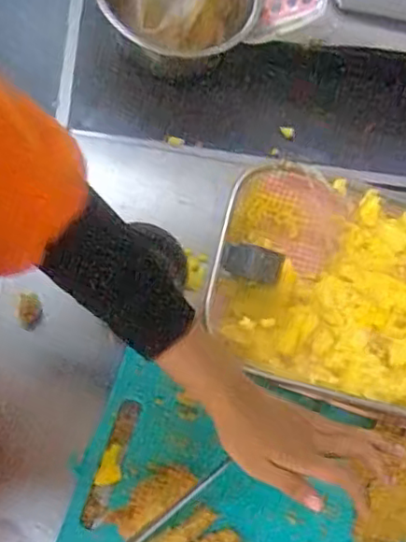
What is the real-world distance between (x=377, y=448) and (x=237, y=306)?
194 mm

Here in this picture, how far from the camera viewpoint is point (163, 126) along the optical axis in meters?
0.846

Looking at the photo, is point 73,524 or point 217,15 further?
point 217,15

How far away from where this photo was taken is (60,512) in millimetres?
530

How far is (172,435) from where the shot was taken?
0.565 metres

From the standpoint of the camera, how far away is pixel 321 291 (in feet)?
1.980

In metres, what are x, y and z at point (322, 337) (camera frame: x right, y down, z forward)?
(0.114, 0.065, 0.582)

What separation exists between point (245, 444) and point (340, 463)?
76 millimetres

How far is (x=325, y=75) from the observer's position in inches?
29.45

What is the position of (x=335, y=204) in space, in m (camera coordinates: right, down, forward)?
(0.132, -0.062, 0.635)

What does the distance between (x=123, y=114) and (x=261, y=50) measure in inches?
8.09

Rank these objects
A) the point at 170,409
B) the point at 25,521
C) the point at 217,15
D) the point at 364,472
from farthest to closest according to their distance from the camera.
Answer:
the point at 217,15 → the point at 170,409 → the point at 25,521 → the point at 364,472

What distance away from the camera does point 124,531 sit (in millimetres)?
516

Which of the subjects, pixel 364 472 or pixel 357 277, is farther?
pixel 357 277

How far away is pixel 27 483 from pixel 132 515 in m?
0.102

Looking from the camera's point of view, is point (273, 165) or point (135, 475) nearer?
point (135, 475)

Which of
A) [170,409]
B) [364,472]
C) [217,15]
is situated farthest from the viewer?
[217,15]

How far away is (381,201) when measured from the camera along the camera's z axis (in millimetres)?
623

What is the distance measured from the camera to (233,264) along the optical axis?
1.938ft

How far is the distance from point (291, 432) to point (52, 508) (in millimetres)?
233

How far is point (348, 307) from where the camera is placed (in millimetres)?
589

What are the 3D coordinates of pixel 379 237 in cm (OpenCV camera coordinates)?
(17.4, -2.9, 62.2)

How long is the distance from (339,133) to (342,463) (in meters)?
0.436
